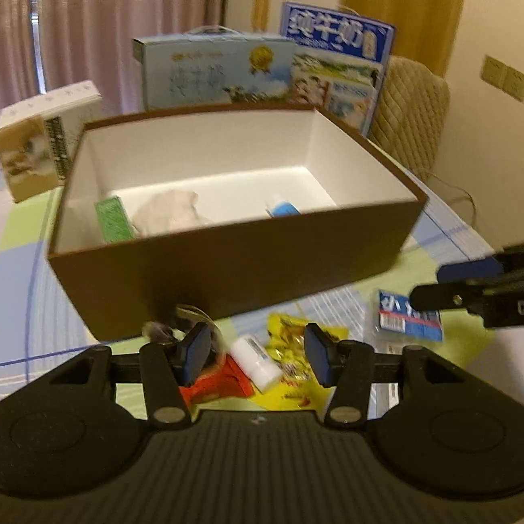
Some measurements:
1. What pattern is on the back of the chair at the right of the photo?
A quilted diamond pattern
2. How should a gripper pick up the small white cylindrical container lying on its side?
Grip gently across its sides so it doesn't roll
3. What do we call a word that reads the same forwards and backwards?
It is called a palindrome.
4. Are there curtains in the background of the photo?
Yes, curtains hang in the background.
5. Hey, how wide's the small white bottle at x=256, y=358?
It's about 0.025 m across.
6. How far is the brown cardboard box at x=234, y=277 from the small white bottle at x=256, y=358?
Around 0.070 m.
